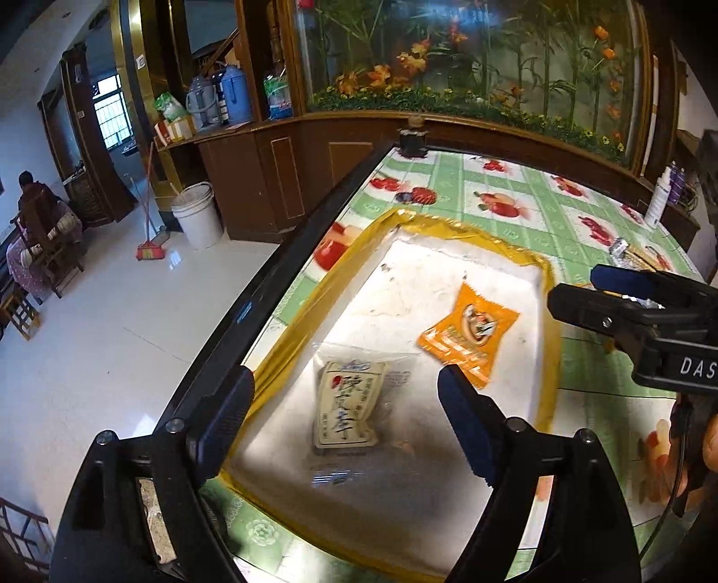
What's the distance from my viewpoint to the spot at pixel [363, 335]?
About 23.1 cm.
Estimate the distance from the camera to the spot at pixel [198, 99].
About 105.7 cm.
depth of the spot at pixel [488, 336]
About 20.2 cm.
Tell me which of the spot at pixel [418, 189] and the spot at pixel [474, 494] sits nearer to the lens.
The spot at pixel [474, 494].
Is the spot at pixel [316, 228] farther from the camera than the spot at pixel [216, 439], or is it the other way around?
The spot at pixel [316, 228].
